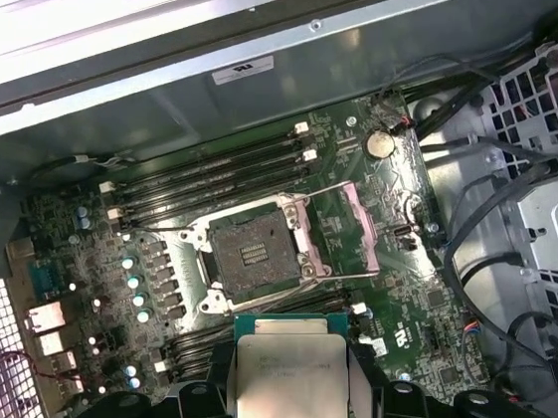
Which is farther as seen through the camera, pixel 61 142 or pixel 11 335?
pixel 11 335

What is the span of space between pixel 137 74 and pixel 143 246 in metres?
0.173

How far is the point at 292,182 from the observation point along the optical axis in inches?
11.75

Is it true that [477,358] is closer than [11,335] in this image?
No

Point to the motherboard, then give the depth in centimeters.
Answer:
(425, 328), 29.9 centimeters

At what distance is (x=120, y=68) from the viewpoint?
0.149 meters

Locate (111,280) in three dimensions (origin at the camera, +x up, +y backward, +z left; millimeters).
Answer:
(-54, -295, 127)

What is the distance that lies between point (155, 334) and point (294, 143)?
17.7cm

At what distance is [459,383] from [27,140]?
0.327 meters

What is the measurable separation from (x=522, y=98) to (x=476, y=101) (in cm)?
4.9

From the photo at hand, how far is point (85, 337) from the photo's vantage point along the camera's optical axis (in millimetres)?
292

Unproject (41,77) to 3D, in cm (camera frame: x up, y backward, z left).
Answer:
(5.1, -14.8, 9.1)

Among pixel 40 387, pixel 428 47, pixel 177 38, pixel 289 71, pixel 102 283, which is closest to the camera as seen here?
pixel 177 38

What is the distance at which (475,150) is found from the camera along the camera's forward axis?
1.037 ft

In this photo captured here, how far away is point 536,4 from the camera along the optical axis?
22.0 centimetres

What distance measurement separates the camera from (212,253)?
29.4 centimetres

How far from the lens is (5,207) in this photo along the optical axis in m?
0.238

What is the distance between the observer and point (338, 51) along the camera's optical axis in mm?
198
